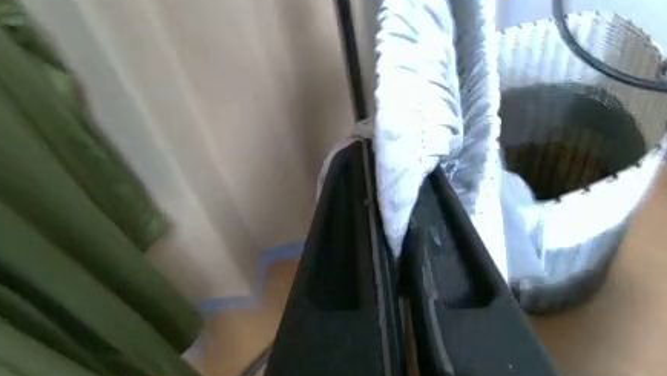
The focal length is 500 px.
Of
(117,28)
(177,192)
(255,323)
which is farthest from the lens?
(255,323)

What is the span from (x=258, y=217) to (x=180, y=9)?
1.619ft

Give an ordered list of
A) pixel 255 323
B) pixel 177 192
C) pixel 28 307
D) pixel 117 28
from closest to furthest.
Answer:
1. pixel 28 307
2. pixel 117 28
3. pixel 177 192
4. pixel 255 323

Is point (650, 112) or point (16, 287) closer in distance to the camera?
point (16, 287)

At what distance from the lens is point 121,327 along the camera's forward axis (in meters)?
0.528

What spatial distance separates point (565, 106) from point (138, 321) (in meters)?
0.973

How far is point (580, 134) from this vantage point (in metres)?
1.103

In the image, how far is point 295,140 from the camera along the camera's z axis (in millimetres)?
1013

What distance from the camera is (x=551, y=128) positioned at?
3.710 feet

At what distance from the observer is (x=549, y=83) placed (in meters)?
1.060

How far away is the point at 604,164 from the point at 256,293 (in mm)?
827

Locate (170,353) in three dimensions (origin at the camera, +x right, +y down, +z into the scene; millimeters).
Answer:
(-202, 206, 623)

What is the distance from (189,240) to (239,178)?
15.6cm

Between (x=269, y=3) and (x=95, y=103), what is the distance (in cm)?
31.7

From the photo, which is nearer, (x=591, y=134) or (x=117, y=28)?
(x=117, y=28)

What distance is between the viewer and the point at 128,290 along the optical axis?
1.840 ft

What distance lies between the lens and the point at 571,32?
99.3 centimetres

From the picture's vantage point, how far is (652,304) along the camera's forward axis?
96.0 cm

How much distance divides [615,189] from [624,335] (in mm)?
420

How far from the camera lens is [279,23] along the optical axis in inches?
33.63

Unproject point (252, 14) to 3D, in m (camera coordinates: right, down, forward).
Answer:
(-0.131, -0.284, 0.805)

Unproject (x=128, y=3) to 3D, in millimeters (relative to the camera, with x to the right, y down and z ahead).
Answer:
(-286, -258, 692)

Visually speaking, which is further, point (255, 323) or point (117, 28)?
point (255, 323)
